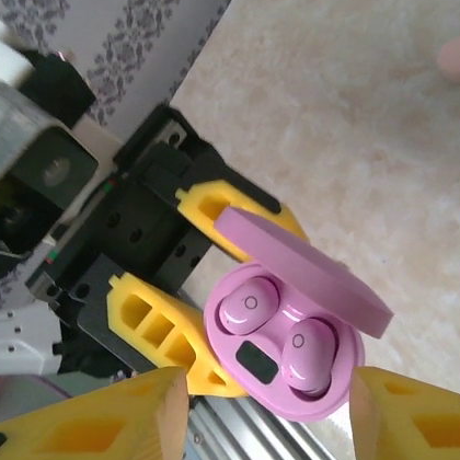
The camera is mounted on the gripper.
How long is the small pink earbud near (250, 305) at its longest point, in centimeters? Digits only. 2.2
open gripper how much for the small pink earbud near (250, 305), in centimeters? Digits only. 1.4
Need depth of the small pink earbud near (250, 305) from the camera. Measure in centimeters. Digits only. 13.9
